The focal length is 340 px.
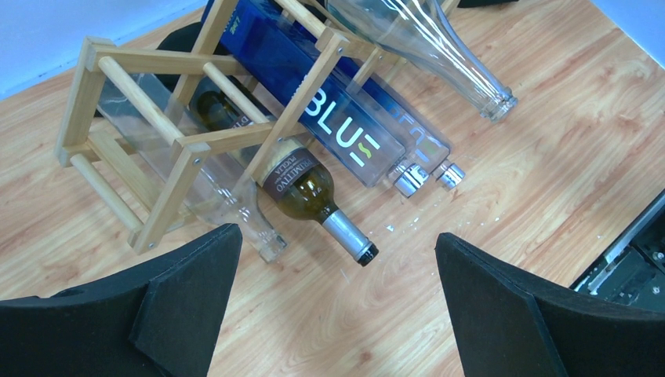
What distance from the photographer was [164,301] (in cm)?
8.6

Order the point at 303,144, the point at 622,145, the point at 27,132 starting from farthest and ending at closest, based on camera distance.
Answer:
the point at 622,145 → the point at 27,132 → the point at 303,144

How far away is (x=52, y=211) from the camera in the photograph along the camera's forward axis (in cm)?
44.3

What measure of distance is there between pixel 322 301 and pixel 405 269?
0.400 ft

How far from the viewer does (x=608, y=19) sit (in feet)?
2.15

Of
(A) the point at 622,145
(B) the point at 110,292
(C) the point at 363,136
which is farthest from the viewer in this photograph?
(A) the point at 622,145

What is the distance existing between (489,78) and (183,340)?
30.2 cm

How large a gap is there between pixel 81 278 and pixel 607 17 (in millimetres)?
992

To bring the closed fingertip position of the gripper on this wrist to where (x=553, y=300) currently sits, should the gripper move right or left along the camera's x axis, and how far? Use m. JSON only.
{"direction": "right", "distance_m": 0.048}

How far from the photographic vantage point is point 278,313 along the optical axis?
1.438ft

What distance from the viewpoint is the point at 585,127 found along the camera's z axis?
0.57 m

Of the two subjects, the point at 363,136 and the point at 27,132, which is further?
the point at 27,132

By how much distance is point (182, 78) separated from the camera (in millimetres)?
355

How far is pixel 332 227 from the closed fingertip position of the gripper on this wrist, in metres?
0.24

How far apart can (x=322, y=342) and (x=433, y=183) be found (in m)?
0.28

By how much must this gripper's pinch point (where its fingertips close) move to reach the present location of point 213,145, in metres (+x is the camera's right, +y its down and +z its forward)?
(-0.098, -0.055, 0.118)

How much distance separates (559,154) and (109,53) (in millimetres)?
618

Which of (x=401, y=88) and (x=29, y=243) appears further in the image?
(x=401, y=88)

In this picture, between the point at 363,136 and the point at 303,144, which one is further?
the point at 303,144

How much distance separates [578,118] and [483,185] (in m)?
0.23

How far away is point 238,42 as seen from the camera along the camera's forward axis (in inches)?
14.54

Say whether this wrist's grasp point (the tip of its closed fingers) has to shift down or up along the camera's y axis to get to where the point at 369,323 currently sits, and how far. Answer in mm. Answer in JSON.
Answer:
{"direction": "down", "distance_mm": 155}

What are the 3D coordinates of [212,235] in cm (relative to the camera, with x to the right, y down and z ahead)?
(-4.7, 1.6, 12.6)

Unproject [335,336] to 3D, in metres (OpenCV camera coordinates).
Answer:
(-0.004, 0.187, 0.437)

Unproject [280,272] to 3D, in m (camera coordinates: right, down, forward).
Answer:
(-0.078, 0.107, 0.453)

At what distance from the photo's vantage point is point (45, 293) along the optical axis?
41.5cm

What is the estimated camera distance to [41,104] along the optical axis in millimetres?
483
